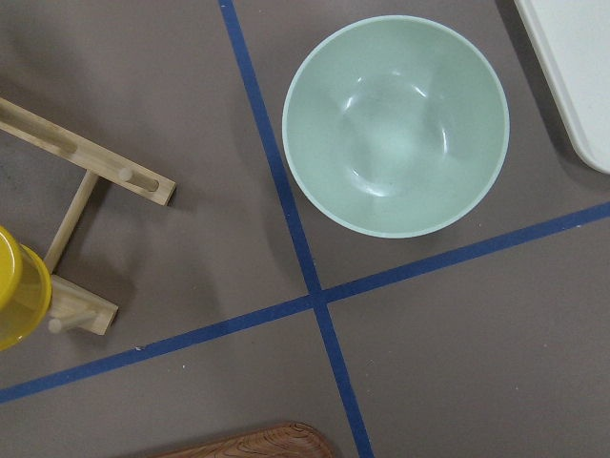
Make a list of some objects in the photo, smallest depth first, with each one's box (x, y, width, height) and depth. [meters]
yellow cup: [0, 226, 51, 124]; 0.251 m
wooden rack: [0, 98, 175, 237]; 0.305 m
light green bowl: [282, 16, 227, 222]; 0.307 m
white tray: [516, 0, 94, 174]; 0.310 m

